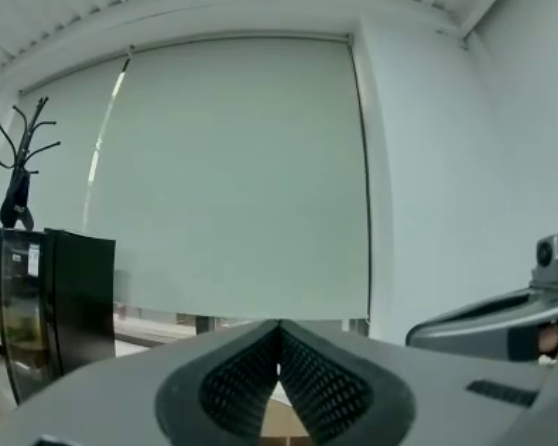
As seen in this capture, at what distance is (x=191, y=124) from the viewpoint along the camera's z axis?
1.174 meters

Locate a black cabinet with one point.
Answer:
(55,305)

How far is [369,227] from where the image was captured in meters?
1.116

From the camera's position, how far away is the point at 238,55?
1244 millimetres

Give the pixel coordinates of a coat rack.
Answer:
(26, 157)

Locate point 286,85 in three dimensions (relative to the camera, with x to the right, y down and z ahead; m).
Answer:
(0.044, -0.880, 1.213)

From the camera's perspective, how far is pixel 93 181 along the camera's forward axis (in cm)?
112.8

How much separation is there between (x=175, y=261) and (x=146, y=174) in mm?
556

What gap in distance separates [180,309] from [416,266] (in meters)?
1.213

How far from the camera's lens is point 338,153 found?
1160 millimetres

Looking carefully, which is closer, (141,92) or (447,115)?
(447,115)

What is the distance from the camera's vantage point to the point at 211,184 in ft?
3.707

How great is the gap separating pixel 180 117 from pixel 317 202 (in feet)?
3.251

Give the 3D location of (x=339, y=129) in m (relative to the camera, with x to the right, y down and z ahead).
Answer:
(0.362, -0.561, 1.179)

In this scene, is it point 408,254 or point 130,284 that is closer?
point 408,254

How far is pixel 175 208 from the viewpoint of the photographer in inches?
43.80

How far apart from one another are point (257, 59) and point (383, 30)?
91.3cm

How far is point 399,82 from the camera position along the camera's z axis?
3.325 feet

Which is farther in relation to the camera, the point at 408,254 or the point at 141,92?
the point at 141,92
